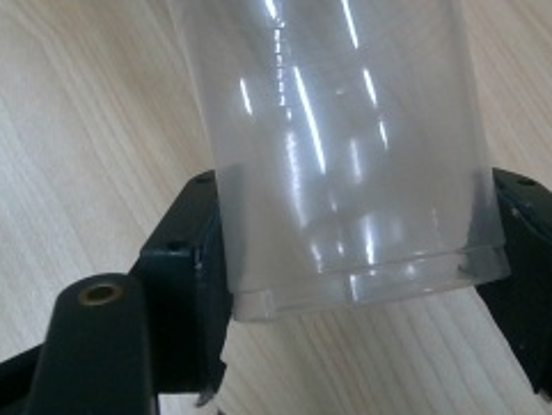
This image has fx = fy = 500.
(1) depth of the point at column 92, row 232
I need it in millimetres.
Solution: 188 mm
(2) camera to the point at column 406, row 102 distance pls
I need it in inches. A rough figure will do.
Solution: 3 in
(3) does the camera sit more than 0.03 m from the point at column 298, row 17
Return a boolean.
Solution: True
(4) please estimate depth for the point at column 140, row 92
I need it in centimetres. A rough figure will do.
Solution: 20 cm
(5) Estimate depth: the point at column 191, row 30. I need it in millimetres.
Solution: 86 mm
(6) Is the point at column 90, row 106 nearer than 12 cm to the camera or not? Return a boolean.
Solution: False
